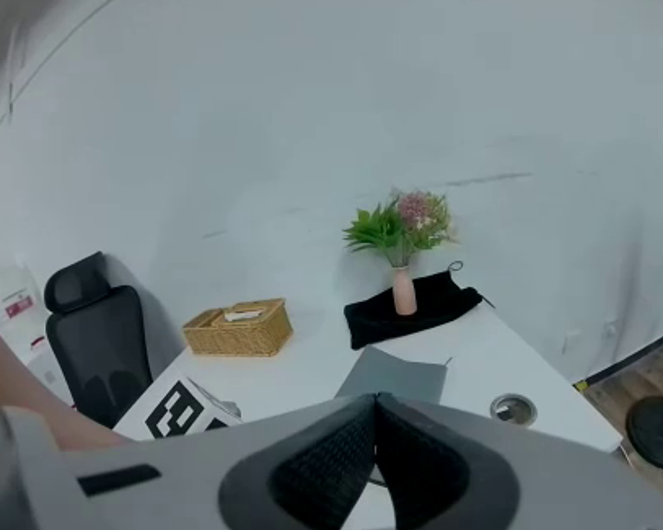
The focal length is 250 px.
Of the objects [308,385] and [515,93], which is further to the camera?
[515,93]

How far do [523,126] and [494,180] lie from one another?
0.665 ft

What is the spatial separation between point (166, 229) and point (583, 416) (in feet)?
3.511

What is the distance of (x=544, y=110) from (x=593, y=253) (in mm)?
563

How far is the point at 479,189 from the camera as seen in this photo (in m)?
0.615

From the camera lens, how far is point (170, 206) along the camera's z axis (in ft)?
2.362

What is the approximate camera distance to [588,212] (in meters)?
0.574

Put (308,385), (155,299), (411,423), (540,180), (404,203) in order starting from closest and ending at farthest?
(411,423) < (308,385) < (404,203) < (540,180) < (155,299)

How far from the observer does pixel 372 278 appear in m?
0.720

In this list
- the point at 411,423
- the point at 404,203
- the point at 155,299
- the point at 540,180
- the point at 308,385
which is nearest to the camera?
the point at 411,423

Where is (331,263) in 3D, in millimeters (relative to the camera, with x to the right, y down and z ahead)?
(-1, -5, 719)

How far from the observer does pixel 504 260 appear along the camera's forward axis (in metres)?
0.660

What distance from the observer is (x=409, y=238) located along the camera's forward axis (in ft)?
1.792

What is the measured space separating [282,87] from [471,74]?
528 millimetres

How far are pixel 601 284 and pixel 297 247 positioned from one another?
118.6 centimetres

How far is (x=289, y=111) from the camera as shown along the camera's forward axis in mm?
616

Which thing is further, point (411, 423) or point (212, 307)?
point (212, 307)

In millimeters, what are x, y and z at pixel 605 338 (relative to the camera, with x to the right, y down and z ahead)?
(1256, 343, 690)

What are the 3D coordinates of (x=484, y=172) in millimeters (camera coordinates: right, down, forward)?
(431, -276, 600)

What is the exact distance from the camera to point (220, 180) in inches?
26.93

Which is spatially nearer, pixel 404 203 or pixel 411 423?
pixel 411 423

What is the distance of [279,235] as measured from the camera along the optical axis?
71.1 cm

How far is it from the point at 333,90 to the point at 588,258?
1048mm
